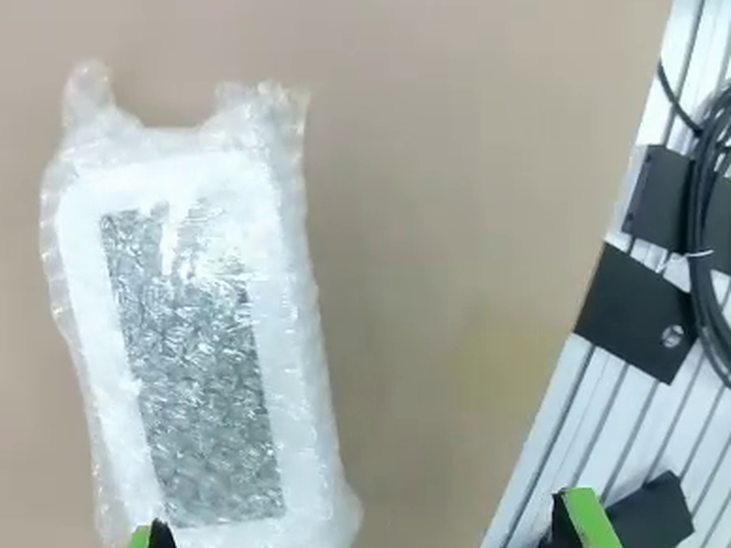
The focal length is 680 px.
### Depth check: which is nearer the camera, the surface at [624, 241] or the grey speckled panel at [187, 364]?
The grey speckled panel at [187, 364] is closer.

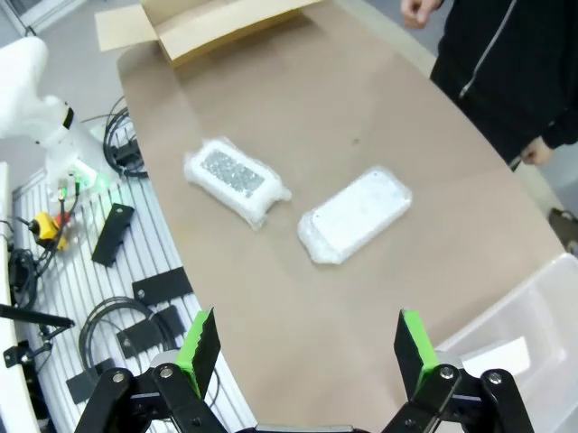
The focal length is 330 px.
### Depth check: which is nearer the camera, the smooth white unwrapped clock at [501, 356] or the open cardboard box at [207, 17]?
The smooth white unwrapped clock is closer.

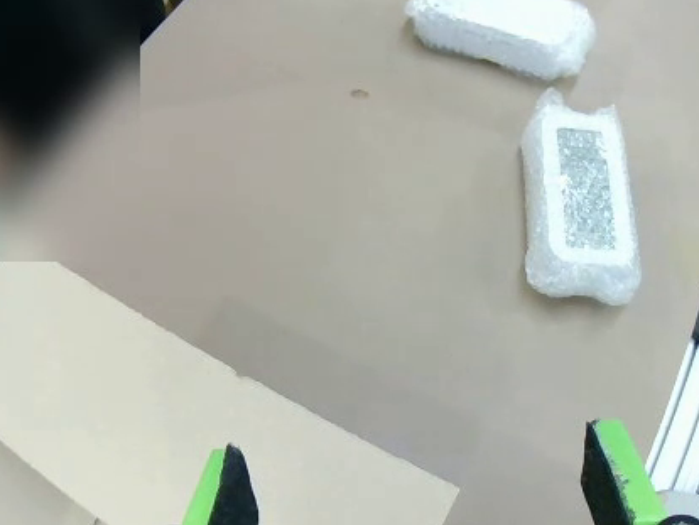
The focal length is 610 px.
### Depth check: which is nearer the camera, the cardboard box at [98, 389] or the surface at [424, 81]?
The cardboard box at [98, 389] is closer.

